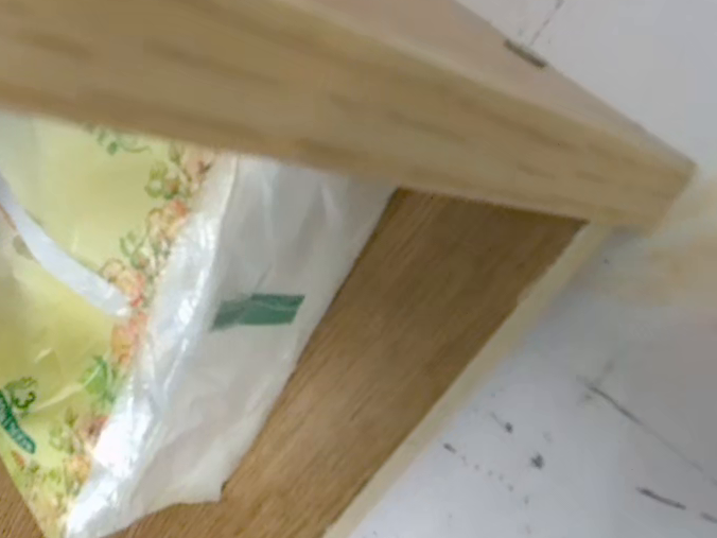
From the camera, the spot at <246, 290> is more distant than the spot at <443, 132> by 43 millimeters.
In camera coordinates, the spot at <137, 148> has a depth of 103 millimeters.
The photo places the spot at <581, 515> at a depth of 136 millimeters.
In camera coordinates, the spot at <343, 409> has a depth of 139 millimeters.
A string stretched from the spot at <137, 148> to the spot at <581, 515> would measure 96 millimeters.
